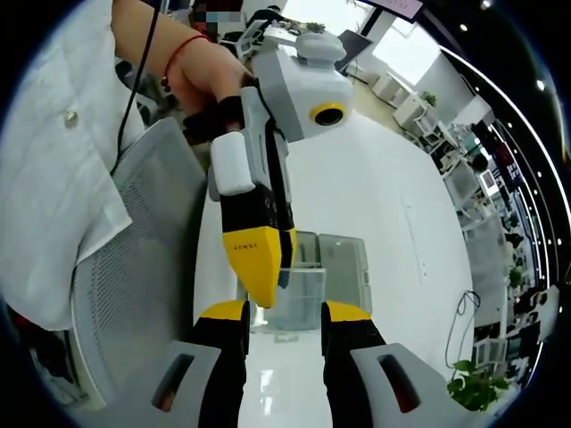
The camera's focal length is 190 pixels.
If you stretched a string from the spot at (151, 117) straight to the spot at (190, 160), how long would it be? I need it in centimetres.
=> 70.1 cm.
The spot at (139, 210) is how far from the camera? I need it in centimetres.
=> 18.7 cm.
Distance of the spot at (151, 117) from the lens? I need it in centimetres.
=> 62.9 cm.
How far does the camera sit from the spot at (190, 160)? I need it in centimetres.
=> 28.2 cm.
